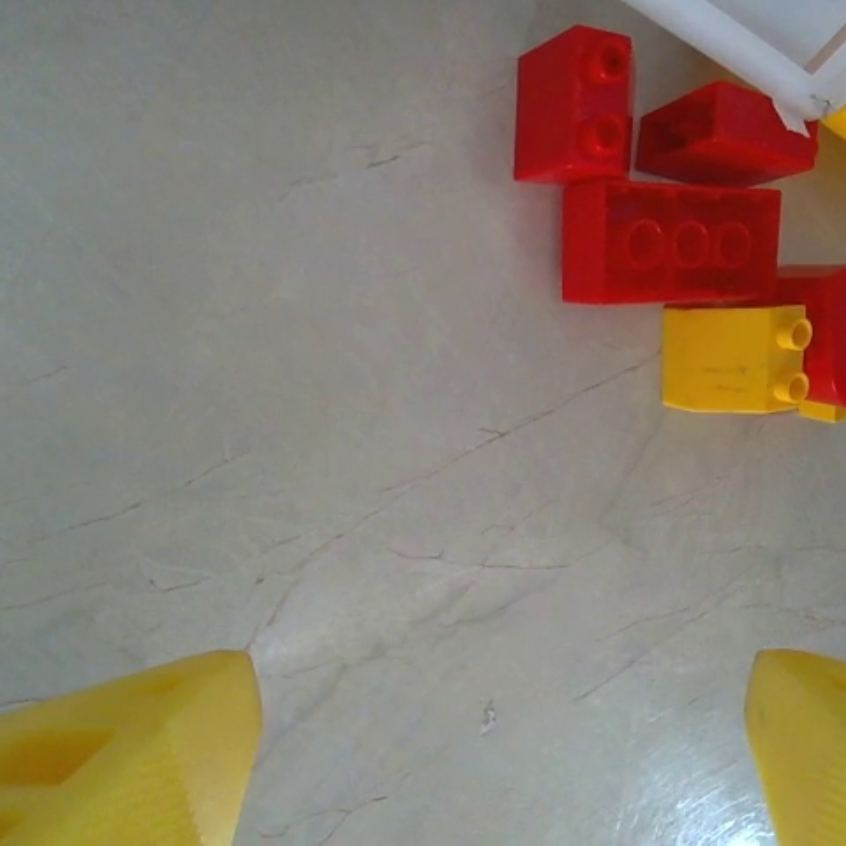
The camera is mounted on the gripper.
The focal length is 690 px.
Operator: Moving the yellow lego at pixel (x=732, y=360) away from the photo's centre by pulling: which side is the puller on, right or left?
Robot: Right
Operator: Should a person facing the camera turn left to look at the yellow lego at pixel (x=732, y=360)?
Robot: Yes
